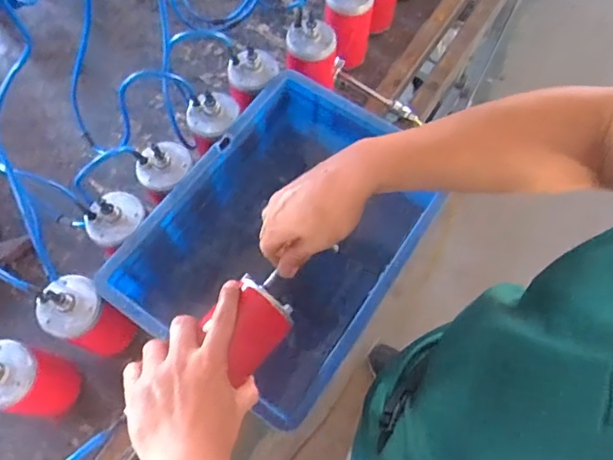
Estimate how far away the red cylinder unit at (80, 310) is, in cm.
62.5
